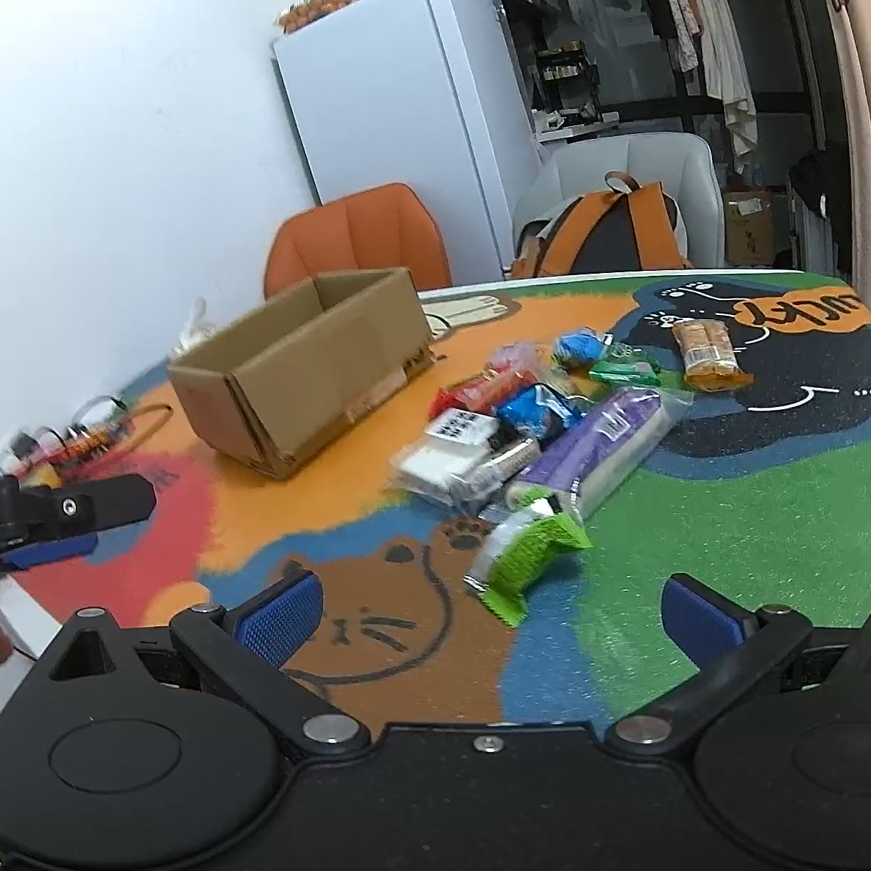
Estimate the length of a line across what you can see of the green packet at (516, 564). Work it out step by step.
Actual size ≈ 6.3 cm
Opposite edges: (483, 602), (567, 508)
Size in the image = √((567 - 483)² + (602 - 508)²) = 126 px
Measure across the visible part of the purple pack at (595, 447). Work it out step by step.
Actual size ≈ 4.3 cm
Opposite edges: (574, 426), (625, 477)
Size in the image = √((625 - 574)² + (477 - 426)²) = 72 px
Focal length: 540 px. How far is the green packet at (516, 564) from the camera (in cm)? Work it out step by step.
Distance = focal length × actual size / size in the image = 540 × 6.3 / 126 = 27.0 cm
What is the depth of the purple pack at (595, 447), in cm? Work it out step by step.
Distance = focal length × actual size / size in the image = 540 × 4.3 / 72 = 32.2 cm
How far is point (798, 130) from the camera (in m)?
2.389
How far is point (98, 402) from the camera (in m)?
0.823
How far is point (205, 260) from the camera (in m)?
1.068
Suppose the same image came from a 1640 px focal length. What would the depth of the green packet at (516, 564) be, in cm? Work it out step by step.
Distance = focal length × actual size / size in the image = 1640 × 6.3 / 126 = 82.0 cm
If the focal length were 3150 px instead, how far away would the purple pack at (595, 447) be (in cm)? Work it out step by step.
Distance = focal length × actual size / size in the image = 3150 × 4.3 / 72 = 188.1 cm
